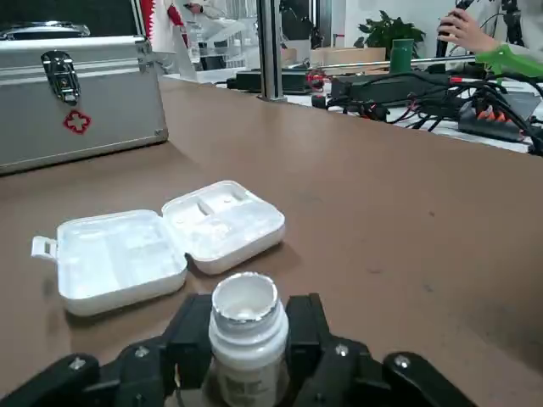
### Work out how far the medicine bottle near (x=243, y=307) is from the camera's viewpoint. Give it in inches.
4.8

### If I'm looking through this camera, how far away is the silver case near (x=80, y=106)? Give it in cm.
44.7

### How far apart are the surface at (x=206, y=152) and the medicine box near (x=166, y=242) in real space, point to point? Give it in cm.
26.0

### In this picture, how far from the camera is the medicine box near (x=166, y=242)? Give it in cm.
24.7

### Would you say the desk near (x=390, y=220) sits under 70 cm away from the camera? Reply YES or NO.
YES

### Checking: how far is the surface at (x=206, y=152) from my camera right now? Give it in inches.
19.0

